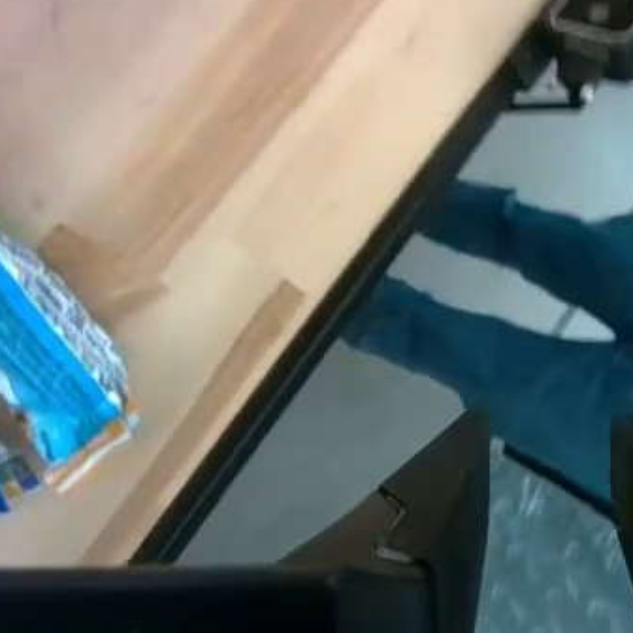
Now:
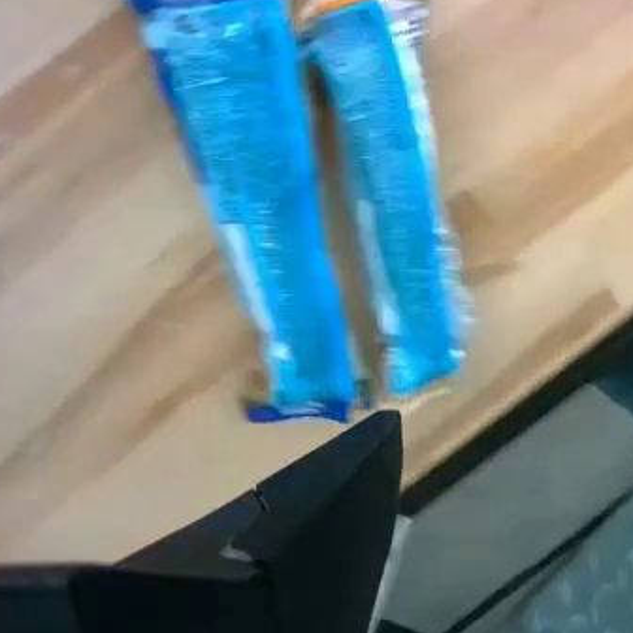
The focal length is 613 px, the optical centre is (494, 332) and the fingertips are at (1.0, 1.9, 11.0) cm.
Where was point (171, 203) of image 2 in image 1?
out of view
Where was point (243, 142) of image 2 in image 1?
out of view
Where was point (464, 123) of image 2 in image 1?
[18, 154]
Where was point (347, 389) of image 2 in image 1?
out of view
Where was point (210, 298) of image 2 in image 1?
out of view
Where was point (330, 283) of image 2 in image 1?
out of view
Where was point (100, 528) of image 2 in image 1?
out of view
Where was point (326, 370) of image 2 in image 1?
out of view
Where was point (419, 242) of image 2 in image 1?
out of view
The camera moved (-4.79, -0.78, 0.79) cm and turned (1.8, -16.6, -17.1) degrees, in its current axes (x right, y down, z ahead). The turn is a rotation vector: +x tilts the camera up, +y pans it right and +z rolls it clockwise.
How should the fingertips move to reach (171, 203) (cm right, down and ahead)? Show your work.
Same point in image 1: out of view, so can't triangulate
Estimated depth ≈ 15.8 cm
Right of the camera = (x - centre x) × depth / focal length = (171 - 494) × 15.8 / 613 = -8.3 cm
Down from the camera = (y - centre y) × depth / focal length = (203 - 332) × 15.8 / 613 = -3.3 cm
Offset = (right, down, depth) - fingertips = (-8.3, -3.3, 15.8) - (1.0, 1.9, 11.0) = (-9.3, -5.2, 4.8) cm
Between the fingers? no
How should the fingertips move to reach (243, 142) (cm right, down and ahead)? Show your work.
Same point in image 1: out of view, so can't triangulate
Estimated depth ≈ 13.9 cm
Right of the camera = (x - centre x) × depth / focal length = (243 - 494) × 13.9 / 613 = -5.7 cm
Down from the camera = (y - centre y) × depth / focal length = (142 - 332) × 13.9 / 613 = -4.3 cm
Offset = (right, down, depth) - fingertips = (-5.7, -4.3, 13.9) - (1.0, 1.9, 11.0) = (-6.7, -6.2, 2.9) cm
Between the fingers? no
